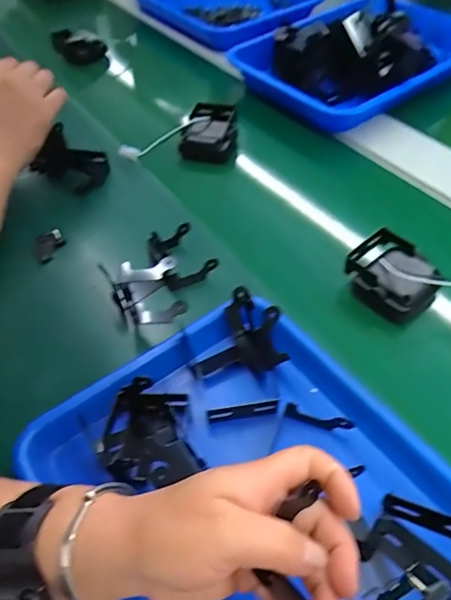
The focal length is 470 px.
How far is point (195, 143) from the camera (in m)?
0.629
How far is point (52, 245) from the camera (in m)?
0.524
